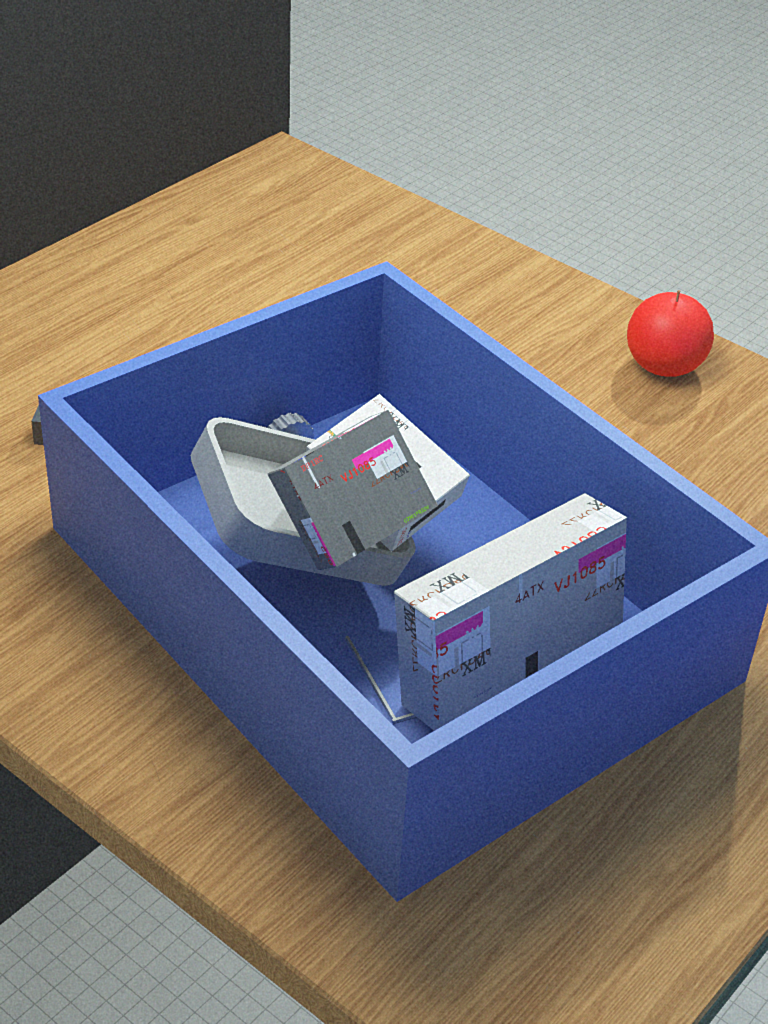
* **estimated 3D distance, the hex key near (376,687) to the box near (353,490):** 13.5 centimeters
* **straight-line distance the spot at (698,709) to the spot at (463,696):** 16.2 centimeters
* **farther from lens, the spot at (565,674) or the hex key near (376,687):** the hex key near (376,687)
